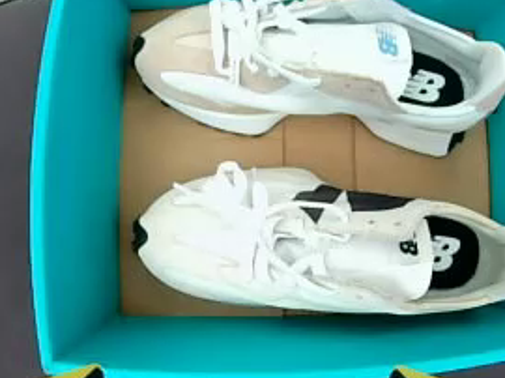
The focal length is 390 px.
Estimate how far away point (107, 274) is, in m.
0.305
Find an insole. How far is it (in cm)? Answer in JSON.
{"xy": [434, 87], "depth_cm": 28.7}
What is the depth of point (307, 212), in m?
0.260
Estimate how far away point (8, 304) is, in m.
0.338
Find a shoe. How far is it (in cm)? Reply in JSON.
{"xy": [281, 238], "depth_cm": 25.4}
